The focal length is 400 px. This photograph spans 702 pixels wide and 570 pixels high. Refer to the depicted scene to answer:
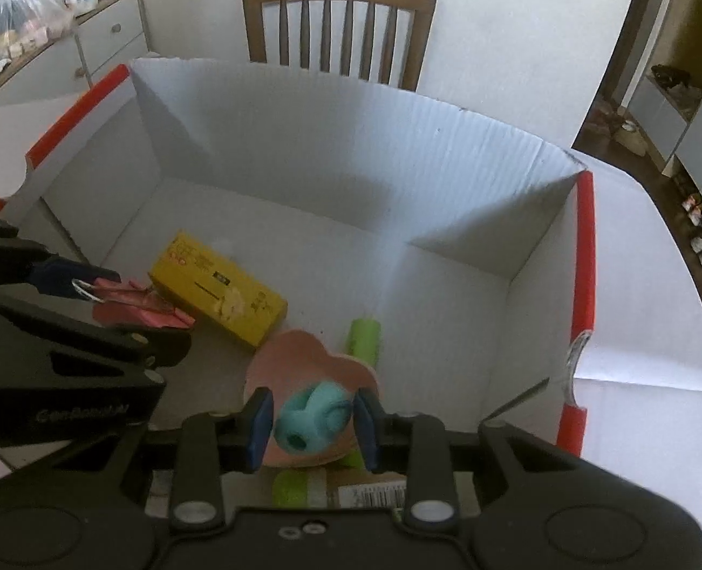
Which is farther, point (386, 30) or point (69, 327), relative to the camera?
point (386, 30)

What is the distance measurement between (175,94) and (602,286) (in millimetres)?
340

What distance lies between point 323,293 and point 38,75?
74.9 cm

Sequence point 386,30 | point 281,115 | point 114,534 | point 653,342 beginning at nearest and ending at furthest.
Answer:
1. point 114,534
2. point 281,115
3. point 653,342
4. point 386,30

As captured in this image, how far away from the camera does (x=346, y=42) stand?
2.979 feet

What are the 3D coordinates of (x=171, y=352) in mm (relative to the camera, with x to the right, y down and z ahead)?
(-76, 29, 156)

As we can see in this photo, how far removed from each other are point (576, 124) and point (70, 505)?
4.371 feet

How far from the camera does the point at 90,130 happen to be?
0.190 m

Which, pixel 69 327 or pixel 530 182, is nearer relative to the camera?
pixel 69 327

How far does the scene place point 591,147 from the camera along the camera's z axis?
187.7 centimetres

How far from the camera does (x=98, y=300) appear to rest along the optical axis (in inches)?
6.45

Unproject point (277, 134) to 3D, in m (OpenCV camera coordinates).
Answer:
(-0.043, -0.090, 0.225)

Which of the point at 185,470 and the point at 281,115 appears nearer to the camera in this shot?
the point at 185,470

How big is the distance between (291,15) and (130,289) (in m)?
0.946

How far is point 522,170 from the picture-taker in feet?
0.614

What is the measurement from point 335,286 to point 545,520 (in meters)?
0.203

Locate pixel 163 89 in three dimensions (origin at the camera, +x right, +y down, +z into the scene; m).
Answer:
(-0.116, -0.126, 0.213)

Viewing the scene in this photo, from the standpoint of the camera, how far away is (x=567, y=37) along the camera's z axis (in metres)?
0.796

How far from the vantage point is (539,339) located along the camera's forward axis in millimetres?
166

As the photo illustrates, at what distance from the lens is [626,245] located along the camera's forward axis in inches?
12.32

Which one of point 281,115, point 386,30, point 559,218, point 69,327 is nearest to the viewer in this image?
point 69,327

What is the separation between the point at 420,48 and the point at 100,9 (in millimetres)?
778

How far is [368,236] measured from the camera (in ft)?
0.873
